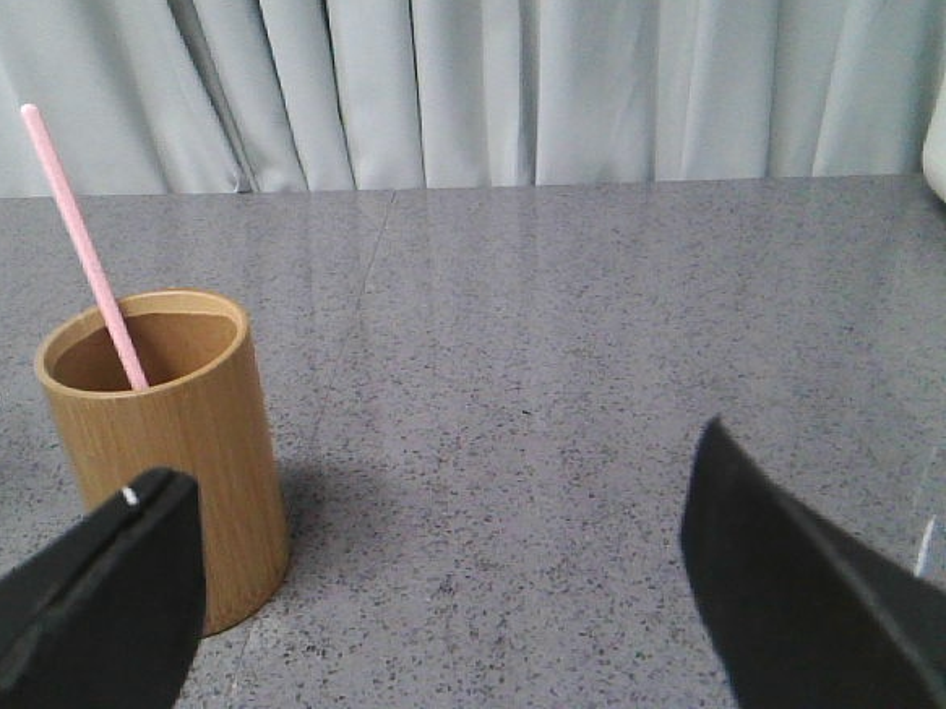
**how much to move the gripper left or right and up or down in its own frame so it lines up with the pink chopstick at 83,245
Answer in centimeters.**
14.8 cm left, then 2.7 cm down

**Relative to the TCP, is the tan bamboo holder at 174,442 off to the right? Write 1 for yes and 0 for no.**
0

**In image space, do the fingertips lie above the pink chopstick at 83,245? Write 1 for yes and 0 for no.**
0

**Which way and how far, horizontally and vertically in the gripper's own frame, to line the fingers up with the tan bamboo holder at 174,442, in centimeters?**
9.7 cm left, then 8.4 cm down

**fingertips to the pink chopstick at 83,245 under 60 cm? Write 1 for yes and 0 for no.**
1

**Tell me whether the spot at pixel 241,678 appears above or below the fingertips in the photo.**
below

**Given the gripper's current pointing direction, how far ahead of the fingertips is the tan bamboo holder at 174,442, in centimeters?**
16.4 cm

